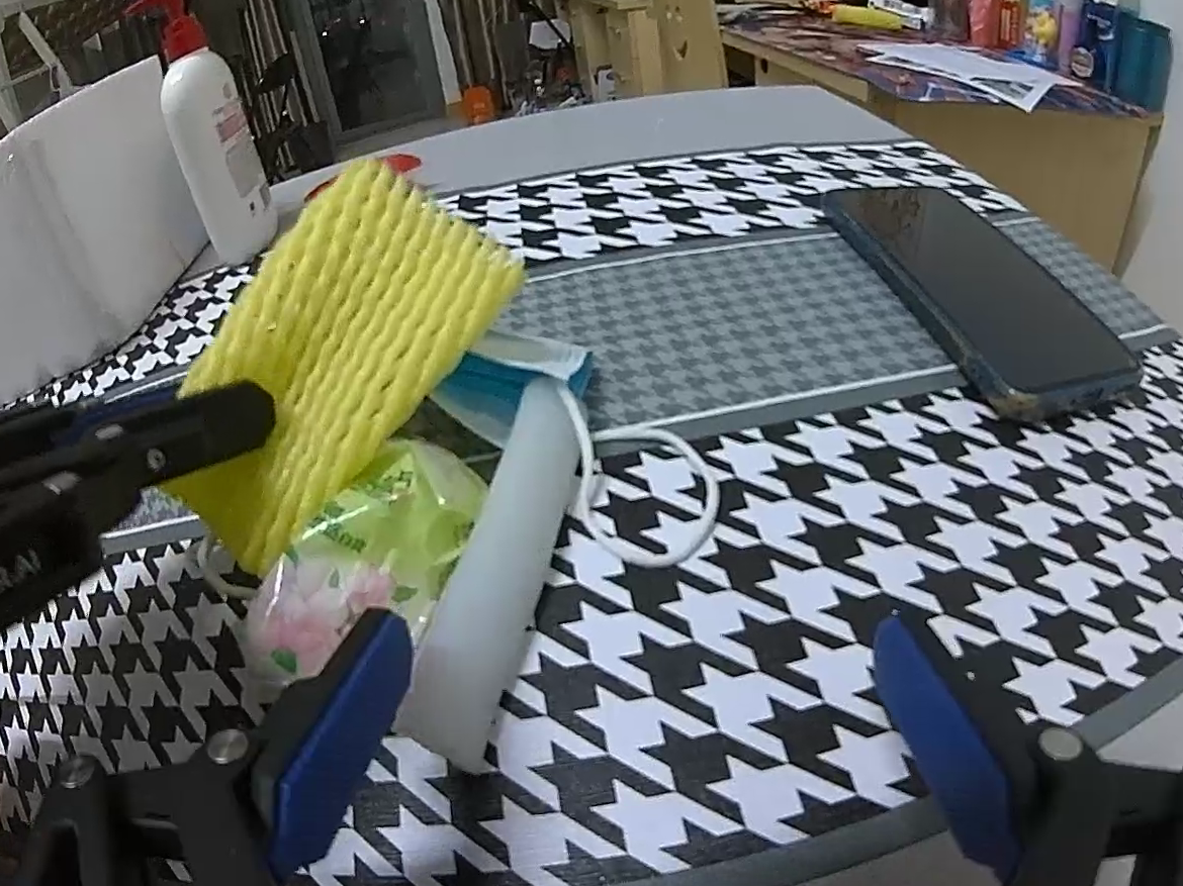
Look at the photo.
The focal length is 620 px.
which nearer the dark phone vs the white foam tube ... the white foam tube
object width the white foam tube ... 2.1 centimetres
